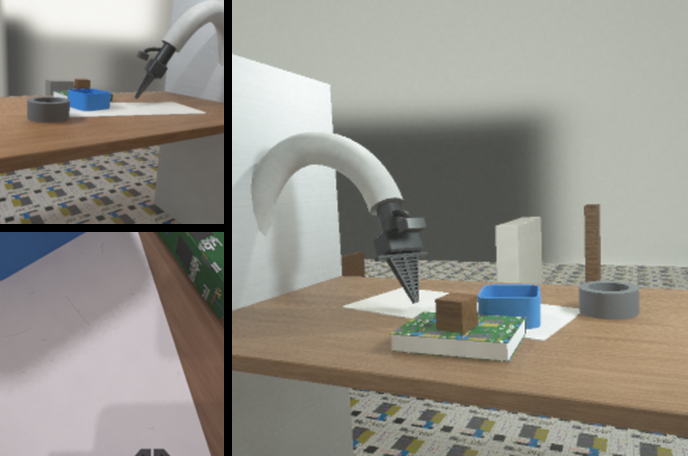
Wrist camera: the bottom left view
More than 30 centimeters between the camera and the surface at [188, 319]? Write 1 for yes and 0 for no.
0
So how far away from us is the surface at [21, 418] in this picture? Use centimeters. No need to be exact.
17 centimeters from the camera.
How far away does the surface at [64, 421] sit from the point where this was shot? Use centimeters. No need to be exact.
Somewhere near 16 centimeters.
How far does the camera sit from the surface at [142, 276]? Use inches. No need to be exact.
8 inches, roughly.
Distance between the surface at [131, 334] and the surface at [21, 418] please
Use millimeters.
It comes to 74 millimeters.
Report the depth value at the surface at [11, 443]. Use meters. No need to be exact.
It's about 0.16 meters away.
